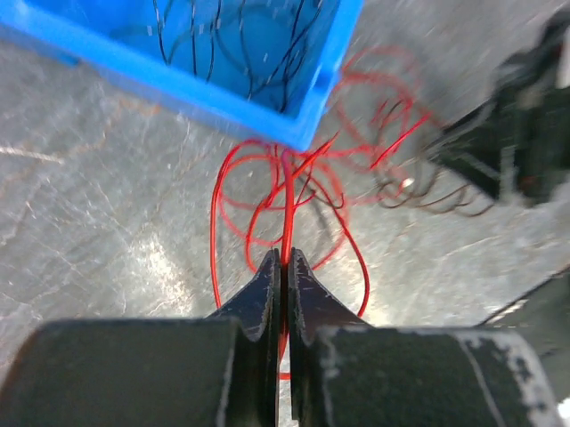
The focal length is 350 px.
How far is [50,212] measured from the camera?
0.835ft

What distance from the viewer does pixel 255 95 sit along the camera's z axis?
271 millimetres

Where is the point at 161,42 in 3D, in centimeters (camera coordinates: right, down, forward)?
(-9.5, -12.8, 25.6)

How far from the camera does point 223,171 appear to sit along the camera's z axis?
275 millimetres

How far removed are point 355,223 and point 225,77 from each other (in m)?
0.157

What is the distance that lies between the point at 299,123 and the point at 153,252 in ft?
0.538

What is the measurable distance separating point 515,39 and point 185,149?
310 millimetres

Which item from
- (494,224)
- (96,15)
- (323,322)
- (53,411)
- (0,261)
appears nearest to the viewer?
(53,411)

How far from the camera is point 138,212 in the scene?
10.45 inches

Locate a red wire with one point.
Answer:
[287, 200]

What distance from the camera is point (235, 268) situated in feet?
0.918

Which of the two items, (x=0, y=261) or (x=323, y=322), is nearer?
(x=323, y=322)

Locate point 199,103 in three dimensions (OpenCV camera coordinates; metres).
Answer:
(-0.043, -0.052, 0.164)

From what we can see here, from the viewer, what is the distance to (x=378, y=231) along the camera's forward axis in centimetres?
30.0

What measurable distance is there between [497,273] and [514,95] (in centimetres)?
19.7

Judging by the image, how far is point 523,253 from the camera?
12.85 inches

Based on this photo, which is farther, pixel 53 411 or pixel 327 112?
pixel 327 112

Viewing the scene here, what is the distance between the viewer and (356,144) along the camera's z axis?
29.3 centimetres
